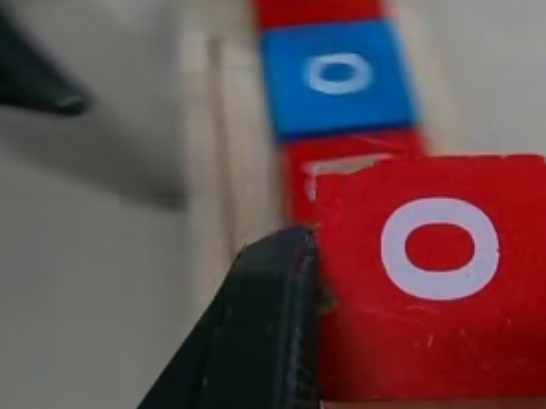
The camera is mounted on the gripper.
Sweeping your gaze from the left side of the picture, which of the blue tile seen at (336, 78) or the red block seen at (449, 316) would you notice earlier?
the blue tile
If you set aside whichever of the blue tile seen at (336, 78) and the red block seen at (449, 316) is farther from the camera, is the red block seen at (449, 316) what remains?
yes
A box must be placed so both the red block seen at (449, 316) and the blue tile seen at (336, 78) are to its left in the image. Which one should it sit just beside, the red block seen at (449, 316) or the blue tile seen at (336, 78)?
the red block
